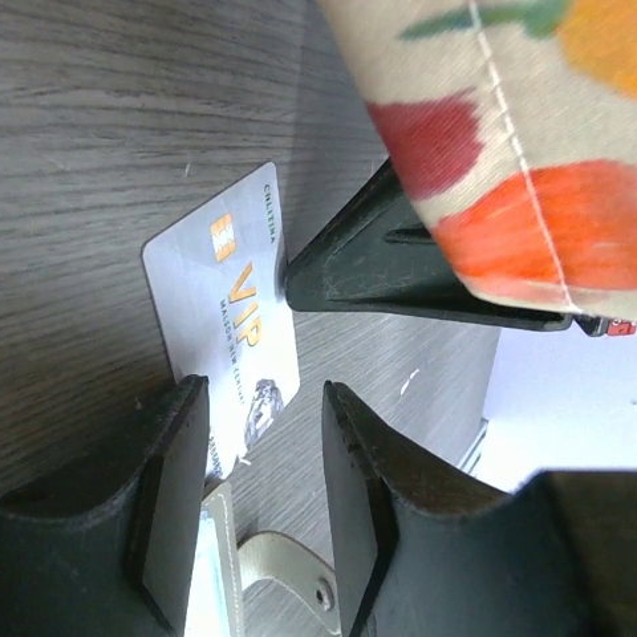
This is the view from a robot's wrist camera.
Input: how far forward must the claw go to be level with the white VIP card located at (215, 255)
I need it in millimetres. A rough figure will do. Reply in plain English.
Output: 26 mm or so.
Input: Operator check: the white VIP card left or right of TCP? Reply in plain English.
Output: Looks like left.
